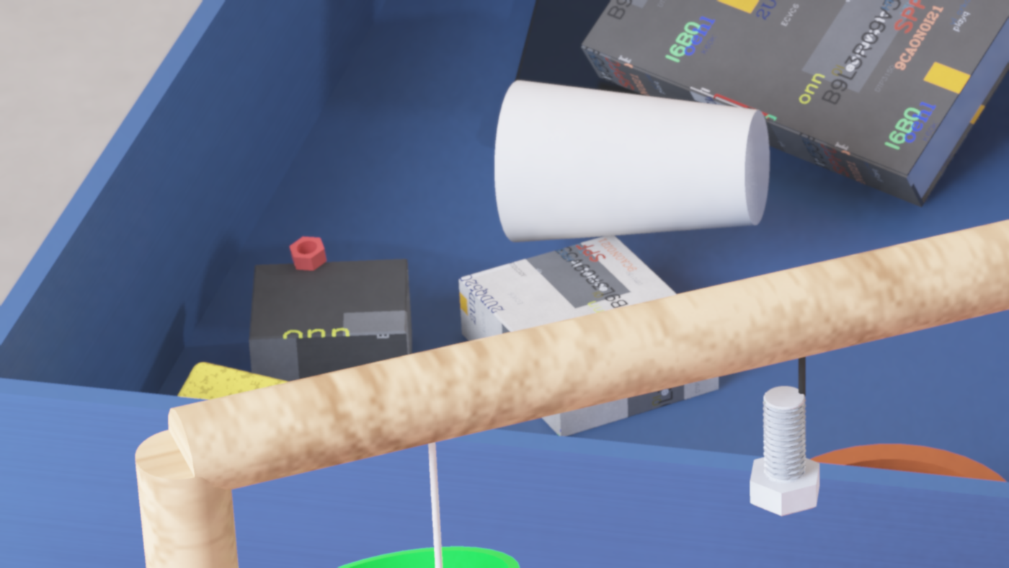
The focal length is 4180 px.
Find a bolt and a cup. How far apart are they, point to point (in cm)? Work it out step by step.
Bolt: at (784, 457), depth ≈ 118.2 cm
Cup: at (625, 163), depth ≈ 169.8 cm
Difference across the image ≈ 10.2 cm
Depth difference = 169.8 - 118.2 = 51.6 cm
Total distance = √(difference across the image² + depth difference²) = √(10.2² + 51.6²) = 52.6 cm
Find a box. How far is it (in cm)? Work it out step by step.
Location: (329, 317)
Edges: (250, 324), (410, 317)
Apparent size = √((410 - 250)² + (324 - 317)²) = 160 px
True size ≈ 6.4 cm
Distance = focal length × true size / apparent size = 4180 × 6.4 / 160 = 167.2 cm
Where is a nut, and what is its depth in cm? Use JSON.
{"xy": [308, 253], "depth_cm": 170.9}
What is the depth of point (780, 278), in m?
1.158
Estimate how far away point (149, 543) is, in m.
1.123
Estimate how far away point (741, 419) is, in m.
1.663
